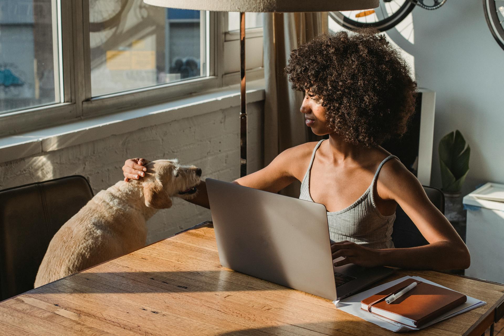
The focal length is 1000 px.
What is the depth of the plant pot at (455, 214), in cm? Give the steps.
Edge pixels: (459, 193), (460, 237)
Real size across the line of sight ≈ 17.7 cm
Apparent size = √((460 − 459)² + (237 − 193)²) = 44 px
Distance from the camera = focal length × real size ÷ apparent size = 1000 × 17.7 ÷ 44 = 402.3 cm
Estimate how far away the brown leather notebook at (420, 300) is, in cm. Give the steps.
Edge pixels: (361, 306), (466, 296)
Real size across the line of sight ≈ 21.1 cm
Apparent size = √((466 − 361)² + (306 − 296)²) = 105 px
Distance from the camera = focal length × real size ÷ apparent size = 1000 × 21.1 ÷ 105 = 201.0 cm
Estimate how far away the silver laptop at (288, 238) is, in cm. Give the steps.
Edge pixels: (211, 214), (393, 270)
Real size across the line of sight ≈ 39.9 cm
Apparent size = √((393 − 211)² + (270 − 214)²) = 190 px
Distance from the camera = focal length × real size ÷ apparent size = 1000 × 39.9 ÷ 190 = 210.0 cm
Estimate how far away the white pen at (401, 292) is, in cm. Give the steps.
Edge pixels: (386, 302), (417, 282)
Real size across the line of sight ≈ 7.5 cm
Apparent size = √((417 − 386)² + (302 − 282)²) = 37 px
Distance from the camera = focal length × real size ÷ apparent size = 1000 × 7.5 ÷ 37 = 202.7 cm
